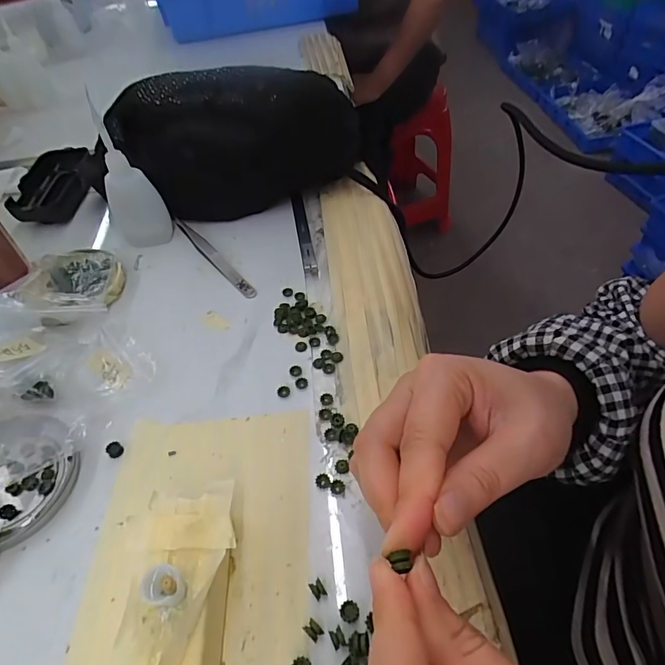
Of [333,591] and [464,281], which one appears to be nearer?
[333,591]

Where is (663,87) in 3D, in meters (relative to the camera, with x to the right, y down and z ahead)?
(1.386, -1.025, 1.861)

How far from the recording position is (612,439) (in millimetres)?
244

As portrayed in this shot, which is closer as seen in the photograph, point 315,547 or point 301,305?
point 315,547

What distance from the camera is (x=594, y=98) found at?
2111mm

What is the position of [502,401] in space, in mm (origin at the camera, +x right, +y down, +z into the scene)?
(75, 30, 196)

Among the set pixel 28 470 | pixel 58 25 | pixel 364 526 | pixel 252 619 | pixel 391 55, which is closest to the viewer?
pixel 252 619

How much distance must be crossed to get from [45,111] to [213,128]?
419 mm

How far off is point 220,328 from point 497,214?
1.53m

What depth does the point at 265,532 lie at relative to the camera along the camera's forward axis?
0.764ft

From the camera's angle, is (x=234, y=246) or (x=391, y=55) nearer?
(x=234, y=246)

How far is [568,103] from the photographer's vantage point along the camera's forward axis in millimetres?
2159

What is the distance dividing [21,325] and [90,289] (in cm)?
5.6

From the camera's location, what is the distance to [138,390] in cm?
28.8

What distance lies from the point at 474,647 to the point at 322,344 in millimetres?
204

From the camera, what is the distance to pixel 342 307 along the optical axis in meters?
0.33

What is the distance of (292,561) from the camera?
0.22 metres

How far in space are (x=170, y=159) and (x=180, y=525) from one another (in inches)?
12.07

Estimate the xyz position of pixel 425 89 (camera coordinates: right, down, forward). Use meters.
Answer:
(0.245, -0.644, 1.176)

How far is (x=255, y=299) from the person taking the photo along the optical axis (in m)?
0.35

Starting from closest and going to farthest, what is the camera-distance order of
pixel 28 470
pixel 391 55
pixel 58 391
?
pixel 28 470 < pixel 58 391 < pixel 391 55

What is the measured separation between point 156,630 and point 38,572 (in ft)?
0.29

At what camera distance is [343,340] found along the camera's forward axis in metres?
0.31
